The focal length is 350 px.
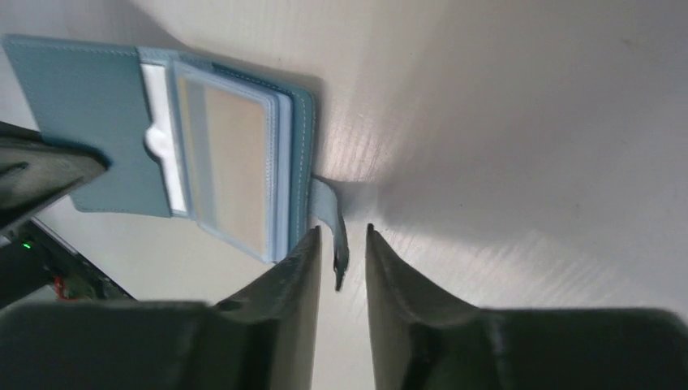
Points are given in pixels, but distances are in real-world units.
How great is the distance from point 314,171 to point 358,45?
0.06 meters

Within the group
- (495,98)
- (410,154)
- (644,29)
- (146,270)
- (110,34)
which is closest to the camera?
(644,29)

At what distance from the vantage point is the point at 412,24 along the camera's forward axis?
115 millimetres

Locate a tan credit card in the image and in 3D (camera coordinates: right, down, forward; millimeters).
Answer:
(236, 163), at (-54, -15, 170)

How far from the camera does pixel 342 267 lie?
0.17 m

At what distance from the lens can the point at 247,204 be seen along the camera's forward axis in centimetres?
18.1

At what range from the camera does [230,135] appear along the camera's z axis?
163 millimetres

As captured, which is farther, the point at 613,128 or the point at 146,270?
the point at 146,270

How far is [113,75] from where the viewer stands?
171 millimetres

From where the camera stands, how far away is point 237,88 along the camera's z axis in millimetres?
149

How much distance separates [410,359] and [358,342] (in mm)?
165

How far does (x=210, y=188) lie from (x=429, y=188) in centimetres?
12.0

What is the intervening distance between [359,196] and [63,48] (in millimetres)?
155

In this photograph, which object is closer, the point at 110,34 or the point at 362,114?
the point at 362,114

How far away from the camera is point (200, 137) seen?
17.5 centimetres

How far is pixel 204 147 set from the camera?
6.99 inches

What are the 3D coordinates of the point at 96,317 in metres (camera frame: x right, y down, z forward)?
(-0.023, 0.011, 0.032)

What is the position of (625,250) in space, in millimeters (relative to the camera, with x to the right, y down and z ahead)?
(91, 18, 113)
